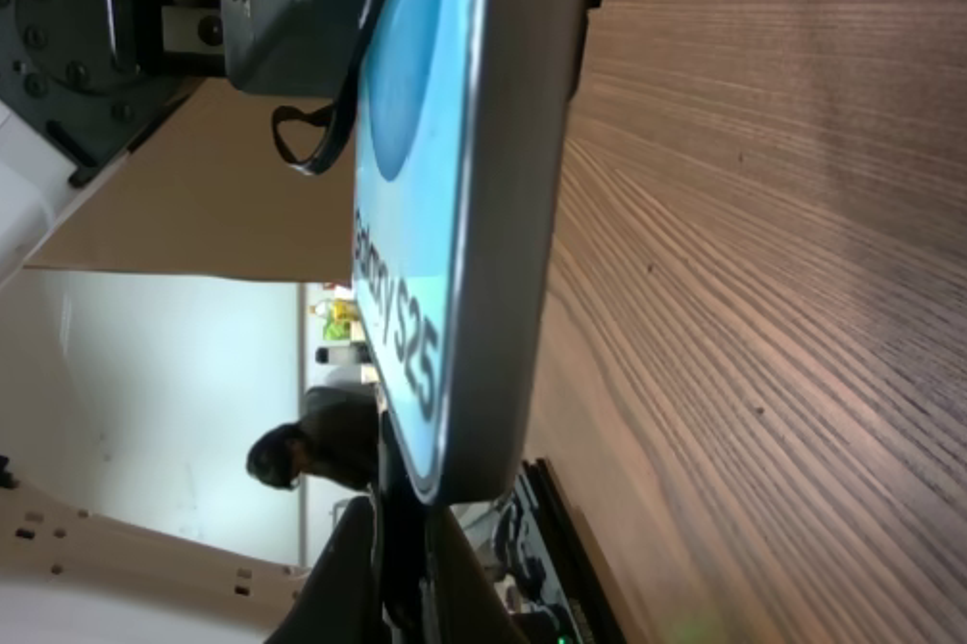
For pointing at the phone near (487, 181), the required shift in the wrist image is up.
